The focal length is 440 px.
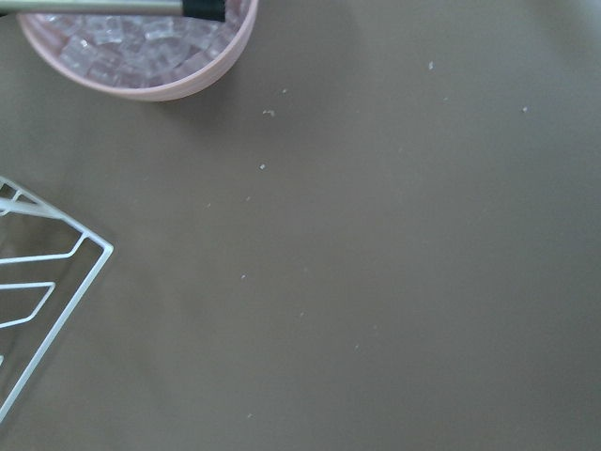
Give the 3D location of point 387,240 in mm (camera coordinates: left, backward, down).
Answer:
(-82, -417, 11)

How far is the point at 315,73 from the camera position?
43.0 cm

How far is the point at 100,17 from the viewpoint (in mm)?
375

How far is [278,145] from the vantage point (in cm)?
42.5

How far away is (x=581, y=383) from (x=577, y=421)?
0.035m

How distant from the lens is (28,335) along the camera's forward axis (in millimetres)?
415

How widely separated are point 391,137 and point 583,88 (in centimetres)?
19.4

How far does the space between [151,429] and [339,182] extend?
293mm

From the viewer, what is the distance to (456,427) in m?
0.404

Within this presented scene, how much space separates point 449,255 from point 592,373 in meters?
0.171

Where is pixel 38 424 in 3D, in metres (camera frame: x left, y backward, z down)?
(0.248, -0.411, 0.185)

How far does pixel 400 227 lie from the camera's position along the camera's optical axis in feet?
1.370

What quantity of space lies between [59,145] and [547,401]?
0.527 metres

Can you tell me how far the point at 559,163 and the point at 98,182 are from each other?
17.58 inches

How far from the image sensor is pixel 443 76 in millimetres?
427

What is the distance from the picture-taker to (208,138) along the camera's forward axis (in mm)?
427

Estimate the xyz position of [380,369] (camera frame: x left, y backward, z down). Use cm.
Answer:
(-7.5, -40.9, 13.2)

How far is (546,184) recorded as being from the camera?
418 millimetres
